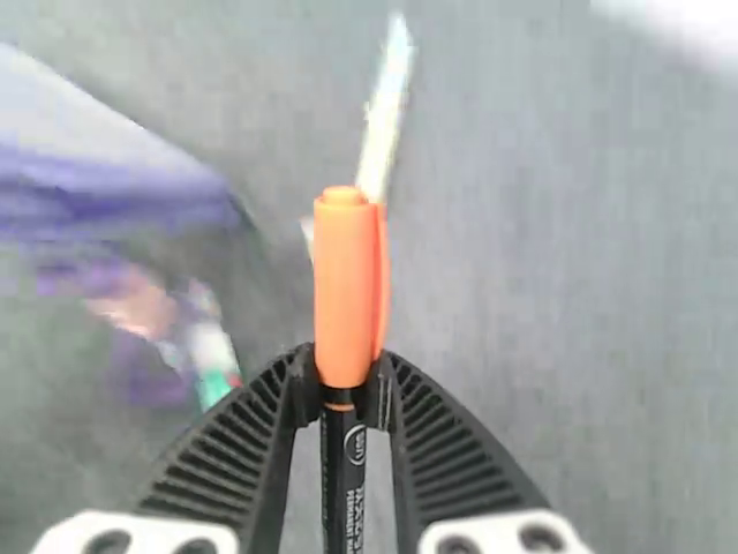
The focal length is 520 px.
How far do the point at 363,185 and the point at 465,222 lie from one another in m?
0.063

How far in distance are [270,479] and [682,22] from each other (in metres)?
0.445

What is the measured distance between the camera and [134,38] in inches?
12.42

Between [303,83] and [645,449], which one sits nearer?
[645,449]

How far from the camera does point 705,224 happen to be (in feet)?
1.074

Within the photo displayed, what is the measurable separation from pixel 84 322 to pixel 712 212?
14.47 inches

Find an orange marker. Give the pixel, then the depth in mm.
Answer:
[347,290], 112 mm

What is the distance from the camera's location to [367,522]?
0.239 metres

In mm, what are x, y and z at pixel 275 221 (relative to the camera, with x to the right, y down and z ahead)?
(-58, -32, 288)

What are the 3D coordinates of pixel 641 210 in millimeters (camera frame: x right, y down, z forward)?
(162, -42, 325)

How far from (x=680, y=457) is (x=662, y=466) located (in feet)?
0.041

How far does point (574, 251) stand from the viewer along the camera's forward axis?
308mm

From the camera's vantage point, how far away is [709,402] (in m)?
0.285

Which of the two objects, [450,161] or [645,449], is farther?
[450,161]

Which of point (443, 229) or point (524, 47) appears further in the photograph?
point (524, 47)

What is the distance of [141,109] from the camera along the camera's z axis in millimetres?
300

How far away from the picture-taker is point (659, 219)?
0.324 meters

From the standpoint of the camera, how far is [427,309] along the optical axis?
0.282 m
